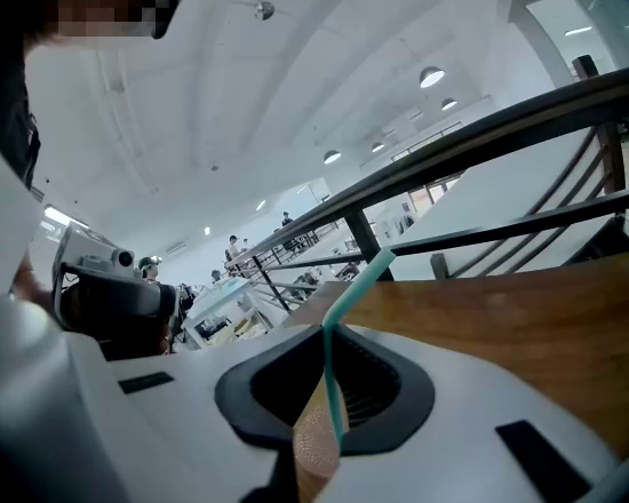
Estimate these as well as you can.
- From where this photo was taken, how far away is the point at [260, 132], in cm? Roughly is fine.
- It's roughly 359 cm from the lens.
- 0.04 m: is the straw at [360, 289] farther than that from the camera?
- Yep.
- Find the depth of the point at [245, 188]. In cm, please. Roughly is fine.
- Roughly 428 cm.
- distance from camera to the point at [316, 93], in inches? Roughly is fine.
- The point at [316, 93] sits about 118 in away.
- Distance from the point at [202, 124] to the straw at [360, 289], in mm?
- My estimate is 4006 mm.
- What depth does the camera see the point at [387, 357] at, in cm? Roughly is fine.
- Its depth is about 7 cm.
